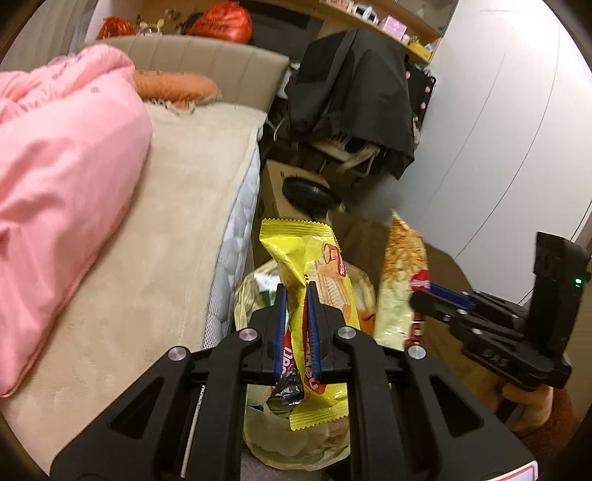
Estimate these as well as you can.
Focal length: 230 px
camera range to the spot at x=377, y=70: 72.0 centimetres.
point-to-point distance the spot at x=378, y=178–the spot at x=345, y=373: 175.7 centimetres.
line length the spot at x=399, y=242 to the spot at x=339, y=143: 97.2 centimetres.
farther object (the spot at x=399, y=242 | the spot at x=345, y=373): The spot at x=399, y=242.
closer: the spot at x=378, y=178 or the spot at x=339, y=143: The spot at x=339, y=143.
